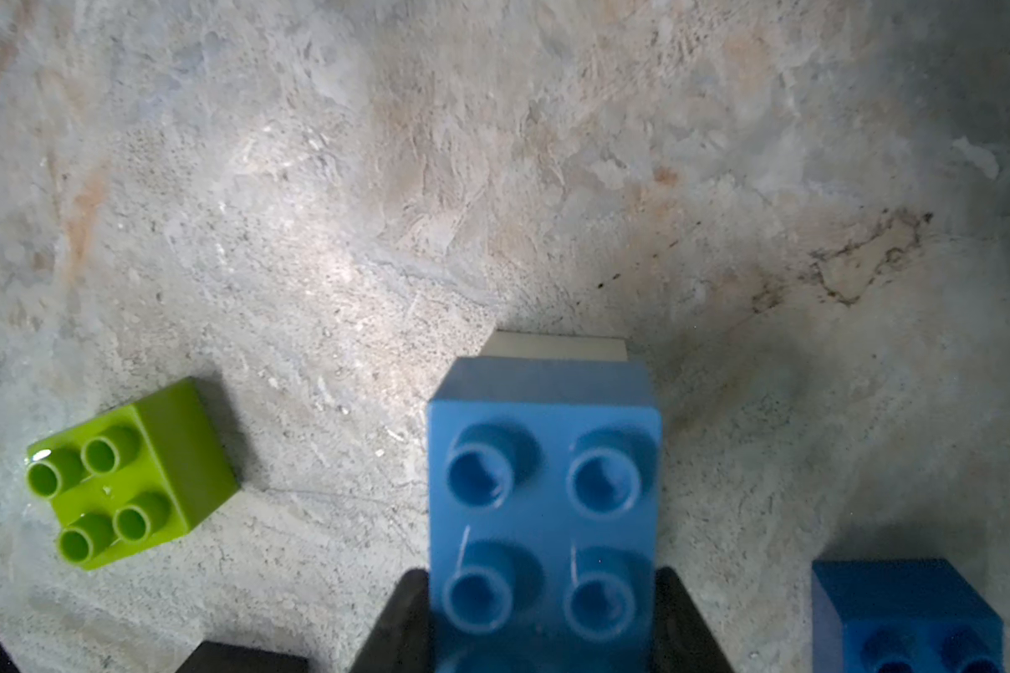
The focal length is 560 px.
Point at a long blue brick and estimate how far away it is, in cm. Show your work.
Position in the image: (541, 430)
Endpoints: (430, 570), (652, 570)
Size in the image = 652 - 430 = 222 px
True size ~ 2.9 cm
Distance = focal length * true size / size in the image = 560 * 2.9 / 222 = 7.3 cm
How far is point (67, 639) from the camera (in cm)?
16.1
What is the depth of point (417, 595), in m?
0.076
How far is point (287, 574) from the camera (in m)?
0.151
